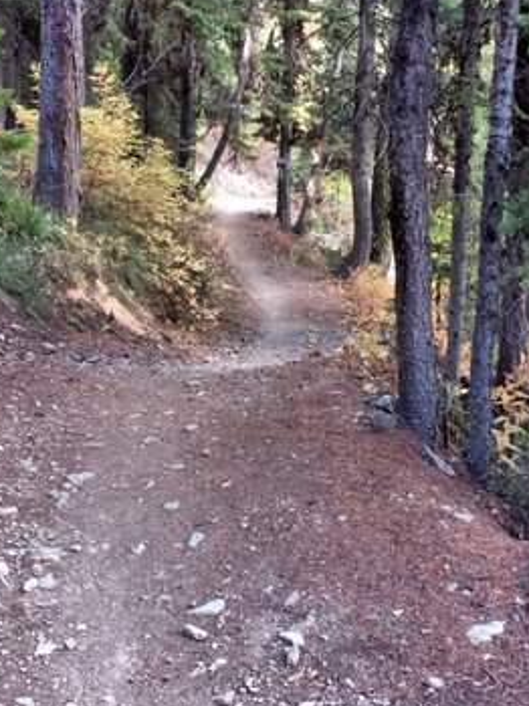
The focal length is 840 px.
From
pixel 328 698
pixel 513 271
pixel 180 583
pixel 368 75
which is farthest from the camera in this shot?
pixel 368 75

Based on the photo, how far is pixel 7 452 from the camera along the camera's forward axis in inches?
230

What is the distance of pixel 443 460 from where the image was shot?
22.1 ft

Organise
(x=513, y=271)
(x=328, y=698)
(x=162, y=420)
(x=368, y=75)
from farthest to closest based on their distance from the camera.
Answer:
1. (x=368, y=75)
2. (x=162, y=420)
3. (x=513, y=271)
4. (x=328, y=698)

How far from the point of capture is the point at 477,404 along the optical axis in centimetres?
686

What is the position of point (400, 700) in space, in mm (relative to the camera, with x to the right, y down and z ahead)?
(644, 1645, 3940)

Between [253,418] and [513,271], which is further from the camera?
[253,418]

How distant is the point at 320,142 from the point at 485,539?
17456 millimetres

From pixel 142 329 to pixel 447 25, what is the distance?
16.8 feet

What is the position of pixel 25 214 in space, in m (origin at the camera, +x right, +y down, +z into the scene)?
(-2.66, -1.54, 9.45)

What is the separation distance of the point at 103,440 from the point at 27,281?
3.22 m

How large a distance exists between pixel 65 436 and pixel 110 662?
243 centimetres

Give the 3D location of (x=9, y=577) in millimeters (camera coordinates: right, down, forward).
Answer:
(-1388, 1226, 4621)

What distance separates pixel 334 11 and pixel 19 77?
8.68m

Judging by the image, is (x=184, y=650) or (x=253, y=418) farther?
(x=253, y=418)

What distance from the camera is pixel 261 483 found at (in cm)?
578

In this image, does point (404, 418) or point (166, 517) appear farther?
point (404, 418)

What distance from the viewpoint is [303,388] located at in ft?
26.5

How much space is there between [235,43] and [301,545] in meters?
16.3

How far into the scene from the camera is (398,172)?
6353 mm

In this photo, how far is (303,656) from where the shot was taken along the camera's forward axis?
4.22 m

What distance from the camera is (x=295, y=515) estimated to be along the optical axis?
5.34 m

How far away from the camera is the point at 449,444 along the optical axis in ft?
24.0
